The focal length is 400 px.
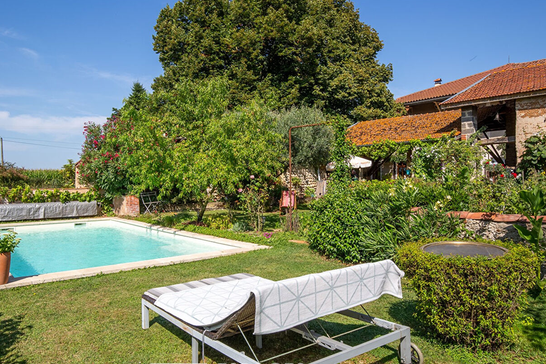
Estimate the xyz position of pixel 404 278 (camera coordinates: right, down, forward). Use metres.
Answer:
(1.72, 1.27, 5.43)

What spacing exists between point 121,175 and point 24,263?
879cm

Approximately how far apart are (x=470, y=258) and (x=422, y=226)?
3543mm

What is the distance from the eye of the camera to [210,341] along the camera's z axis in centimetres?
364

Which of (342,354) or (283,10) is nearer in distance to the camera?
(342,354)

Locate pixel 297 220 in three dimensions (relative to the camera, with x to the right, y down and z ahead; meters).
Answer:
(0.78, 1.23, 13.03)

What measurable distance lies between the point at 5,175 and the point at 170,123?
1385cm

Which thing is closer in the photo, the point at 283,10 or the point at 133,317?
the point at 133,317

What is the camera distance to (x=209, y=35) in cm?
2580

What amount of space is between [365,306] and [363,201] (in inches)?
121

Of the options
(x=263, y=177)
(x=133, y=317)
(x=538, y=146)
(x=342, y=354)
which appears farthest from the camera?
(x=263, y=177)

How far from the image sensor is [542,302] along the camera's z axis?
6168mm

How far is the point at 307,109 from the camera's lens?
23.5 meters

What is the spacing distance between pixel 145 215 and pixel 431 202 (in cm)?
1502

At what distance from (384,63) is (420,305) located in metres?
27.7

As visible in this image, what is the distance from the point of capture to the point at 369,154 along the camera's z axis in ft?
65.9

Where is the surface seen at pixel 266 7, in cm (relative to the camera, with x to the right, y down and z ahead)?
(-48, -1129, 2577)

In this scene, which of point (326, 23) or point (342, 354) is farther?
point (326, 23)

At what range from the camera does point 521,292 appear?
423 centimetres

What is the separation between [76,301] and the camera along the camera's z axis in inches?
239

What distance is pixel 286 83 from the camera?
2573 centimetres

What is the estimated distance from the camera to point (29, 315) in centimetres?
536

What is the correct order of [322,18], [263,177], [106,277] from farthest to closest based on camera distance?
[322,18] → [263,177] → [106,277]
